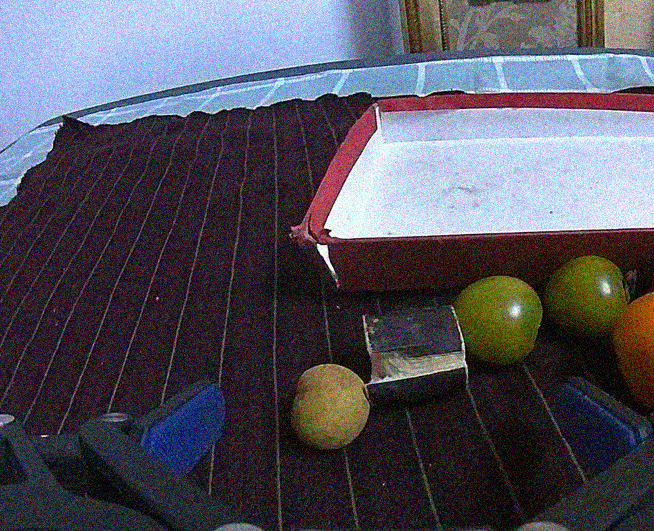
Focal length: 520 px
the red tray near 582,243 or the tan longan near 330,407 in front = tan longan
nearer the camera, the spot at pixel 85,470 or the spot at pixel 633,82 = spot at pixel 85,470
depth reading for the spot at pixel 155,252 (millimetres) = 320
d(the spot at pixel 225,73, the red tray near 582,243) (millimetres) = 892
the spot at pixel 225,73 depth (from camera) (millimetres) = 950
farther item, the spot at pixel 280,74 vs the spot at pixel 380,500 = spot at pixel 280,74
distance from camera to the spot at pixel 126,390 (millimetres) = 217
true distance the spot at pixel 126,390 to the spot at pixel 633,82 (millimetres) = 551
